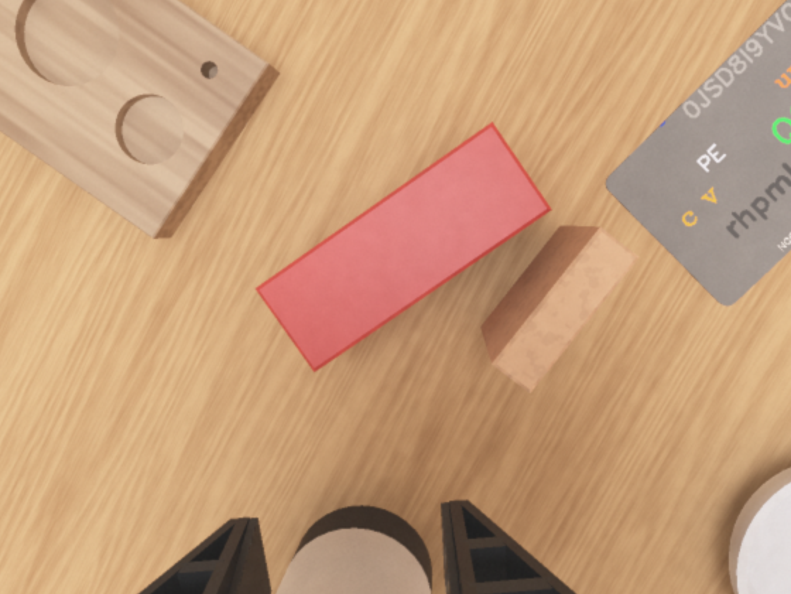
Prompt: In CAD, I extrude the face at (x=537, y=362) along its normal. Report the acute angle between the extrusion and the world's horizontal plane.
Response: roughly 90 deg

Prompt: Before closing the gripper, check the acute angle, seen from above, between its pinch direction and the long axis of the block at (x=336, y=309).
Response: roughly 31 deg

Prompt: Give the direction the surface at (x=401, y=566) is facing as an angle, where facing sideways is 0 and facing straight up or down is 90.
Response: roughly 0 deg

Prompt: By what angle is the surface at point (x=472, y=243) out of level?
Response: roughly 0 deg

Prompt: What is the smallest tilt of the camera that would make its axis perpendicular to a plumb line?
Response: roughly 81 deg

